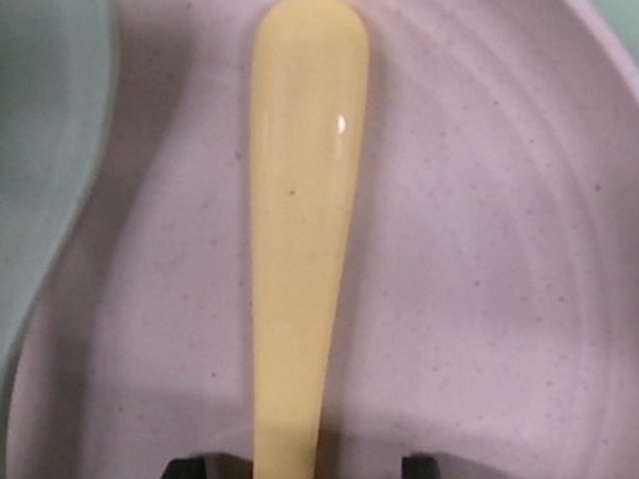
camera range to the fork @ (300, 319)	6 inches
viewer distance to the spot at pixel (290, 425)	6 inches
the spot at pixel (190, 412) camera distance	6 inches
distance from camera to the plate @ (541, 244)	6 inches
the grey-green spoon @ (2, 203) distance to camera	6 inches
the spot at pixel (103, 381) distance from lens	6 inches
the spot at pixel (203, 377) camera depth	6 inches
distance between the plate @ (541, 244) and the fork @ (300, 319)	2 inches
